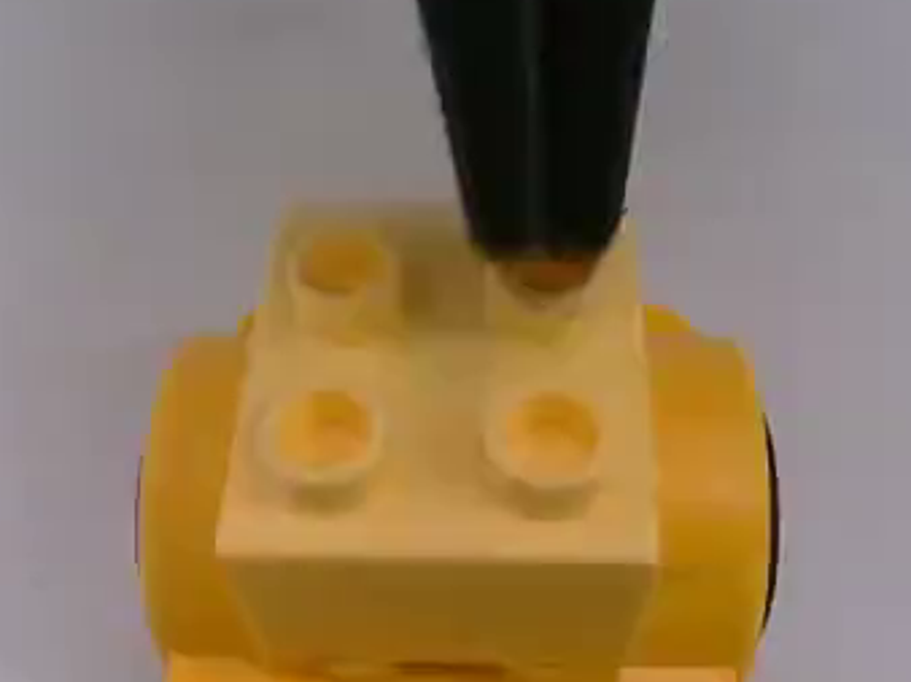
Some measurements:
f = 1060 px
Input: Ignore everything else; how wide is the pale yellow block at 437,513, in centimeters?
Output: Roughly 3.3 cm.
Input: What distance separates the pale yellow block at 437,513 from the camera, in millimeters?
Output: 80 mm or so.
